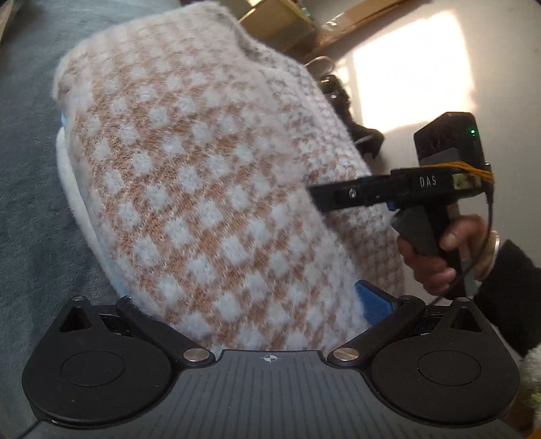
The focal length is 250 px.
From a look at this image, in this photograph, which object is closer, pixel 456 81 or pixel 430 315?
pixel 430 315

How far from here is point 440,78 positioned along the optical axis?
85.1 cm

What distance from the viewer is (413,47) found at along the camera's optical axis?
2.804 ft

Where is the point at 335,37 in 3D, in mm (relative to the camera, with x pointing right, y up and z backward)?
(310, 878, -950)

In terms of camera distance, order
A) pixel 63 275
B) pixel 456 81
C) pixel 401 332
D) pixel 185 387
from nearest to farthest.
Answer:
pixel 185 387, pixel 401 332, pixel 63 275, pixel 456 81

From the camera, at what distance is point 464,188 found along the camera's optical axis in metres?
0.151

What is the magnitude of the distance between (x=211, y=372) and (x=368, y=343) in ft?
0.148

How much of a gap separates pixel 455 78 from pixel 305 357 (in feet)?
4.410

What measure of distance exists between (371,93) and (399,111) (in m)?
0.161

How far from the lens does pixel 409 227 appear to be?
18.5cm

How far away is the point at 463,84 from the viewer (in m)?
0.800

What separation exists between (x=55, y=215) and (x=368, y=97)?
125.8 centimetres

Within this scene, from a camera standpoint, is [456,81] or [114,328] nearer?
[114,328]

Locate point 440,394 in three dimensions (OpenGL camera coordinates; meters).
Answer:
(0.040, -0.041, -0.038)

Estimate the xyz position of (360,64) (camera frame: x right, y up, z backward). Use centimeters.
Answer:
(43.8, 76.3, -100.8)

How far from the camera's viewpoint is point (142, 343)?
6.1 cm

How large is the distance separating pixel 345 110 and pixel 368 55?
375 mm

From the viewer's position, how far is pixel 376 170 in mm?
1147

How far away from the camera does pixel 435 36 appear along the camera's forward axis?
771mm

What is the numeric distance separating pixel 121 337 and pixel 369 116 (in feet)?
4.153

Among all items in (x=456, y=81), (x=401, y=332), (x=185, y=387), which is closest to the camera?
(x=185, y=387)

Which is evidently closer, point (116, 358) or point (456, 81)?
point (116, 358)

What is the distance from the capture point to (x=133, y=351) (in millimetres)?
57
